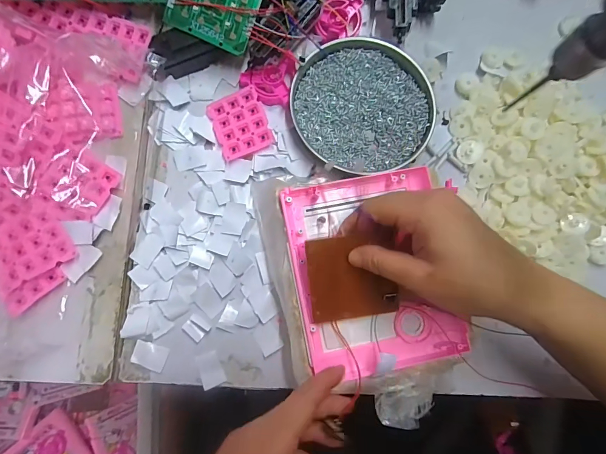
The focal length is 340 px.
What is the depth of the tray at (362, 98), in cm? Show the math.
Edge pixels: (288, 106), (436, 106)
Actual span ≈ 14.3 cm
Apparent span = 436 - 288 = 148 px
Depth = focal length · actual span / apparent span = 340 · 14.3 / 148 = 32.9 cm
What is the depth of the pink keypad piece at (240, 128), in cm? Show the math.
Edge pixels: (229, 95), (252, 154)
Actual span ≈ 6.1 cm
Apparent span = √((252 - 229)² + (154 - 95)²) = 63 px
Depth = focal length · actual span / apparent span = 340 · 6.1 / 63 = 32.9 cm
